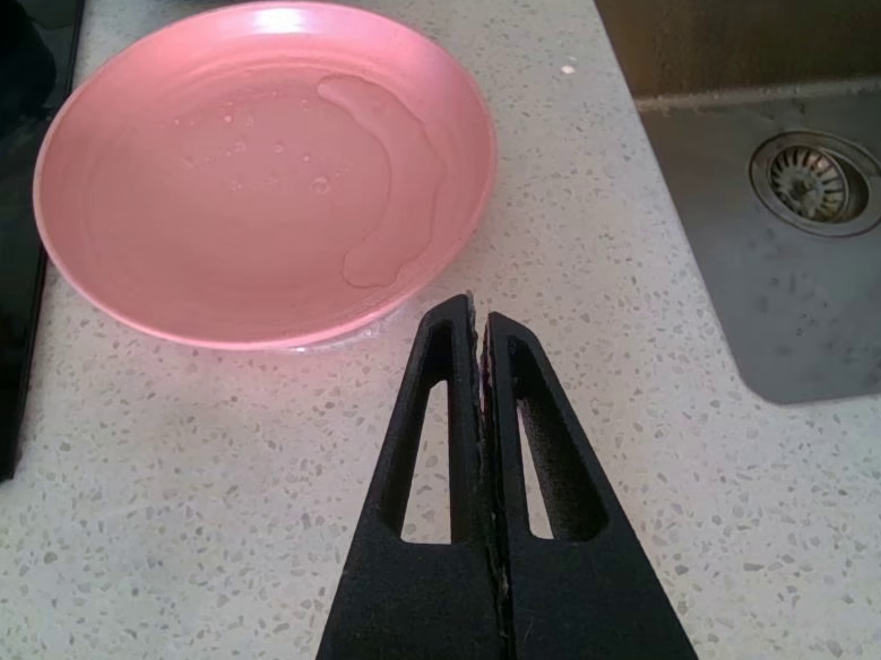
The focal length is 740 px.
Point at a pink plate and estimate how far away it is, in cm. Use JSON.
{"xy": [269, 161], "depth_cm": 36.5}
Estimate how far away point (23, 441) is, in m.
0.293
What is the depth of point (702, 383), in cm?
29.5
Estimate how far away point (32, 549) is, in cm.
27.2
